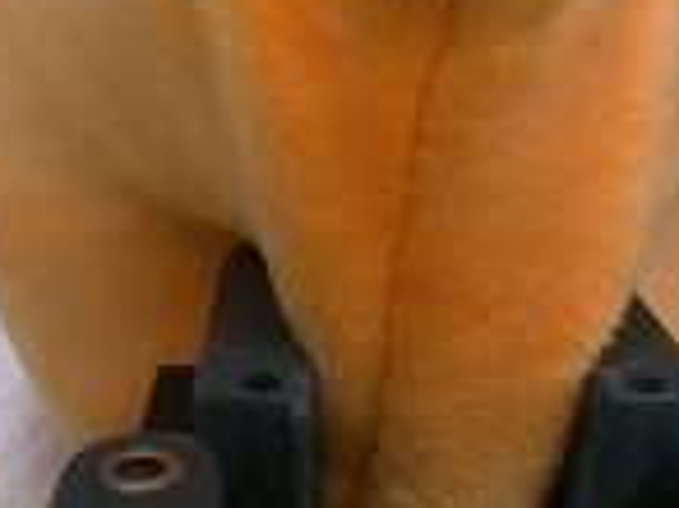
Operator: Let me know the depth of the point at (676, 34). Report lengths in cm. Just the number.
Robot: 7.7
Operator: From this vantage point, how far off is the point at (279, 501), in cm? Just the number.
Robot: 7.8
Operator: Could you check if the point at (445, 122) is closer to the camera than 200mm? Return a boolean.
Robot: True
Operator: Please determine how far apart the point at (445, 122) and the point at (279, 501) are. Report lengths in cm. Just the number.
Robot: 3.2
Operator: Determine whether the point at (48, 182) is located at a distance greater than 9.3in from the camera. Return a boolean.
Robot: False
